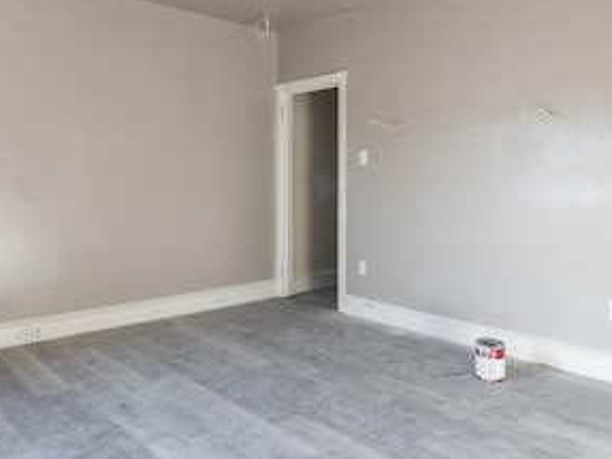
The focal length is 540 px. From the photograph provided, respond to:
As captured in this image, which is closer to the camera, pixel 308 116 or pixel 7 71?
pixel 7 71

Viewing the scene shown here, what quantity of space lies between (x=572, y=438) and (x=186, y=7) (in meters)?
4.13

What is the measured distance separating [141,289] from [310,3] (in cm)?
278

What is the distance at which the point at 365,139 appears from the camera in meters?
4.58

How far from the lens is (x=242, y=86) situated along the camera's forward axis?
5.08m

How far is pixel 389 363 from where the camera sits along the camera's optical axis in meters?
3.62

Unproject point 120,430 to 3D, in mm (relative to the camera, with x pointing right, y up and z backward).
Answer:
(-885, -937, -2715)

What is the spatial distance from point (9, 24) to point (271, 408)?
3.17 metres

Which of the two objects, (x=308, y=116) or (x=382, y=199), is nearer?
(x=382, y=199)

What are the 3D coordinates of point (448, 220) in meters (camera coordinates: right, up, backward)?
(1.07, 0.09, -4.03)

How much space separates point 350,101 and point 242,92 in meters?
1.13

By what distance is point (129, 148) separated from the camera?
441 cm

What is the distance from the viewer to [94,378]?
335cm

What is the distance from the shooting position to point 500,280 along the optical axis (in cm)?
375

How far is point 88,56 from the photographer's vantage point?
13.5 ft

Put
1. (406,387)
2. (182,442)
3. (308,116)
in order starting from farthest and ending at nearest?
(308,116)
(406,387)
(182,442)

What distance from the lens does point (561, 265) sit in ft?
11.2

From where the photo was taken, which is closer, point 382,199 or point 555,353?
point 555,353

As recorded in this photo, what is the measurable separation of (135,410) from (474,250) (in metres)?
2.43

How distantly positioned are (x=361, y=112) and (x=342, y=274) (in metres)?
1.45

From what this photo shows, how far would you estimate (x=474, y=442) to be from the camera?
2578 mm

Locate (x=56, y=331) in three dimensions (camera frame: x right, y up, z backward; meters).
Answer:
(-1.84, -0.73, -4.12)

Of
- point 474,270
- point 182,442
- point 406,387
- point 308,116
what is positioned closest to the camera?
point 182,442
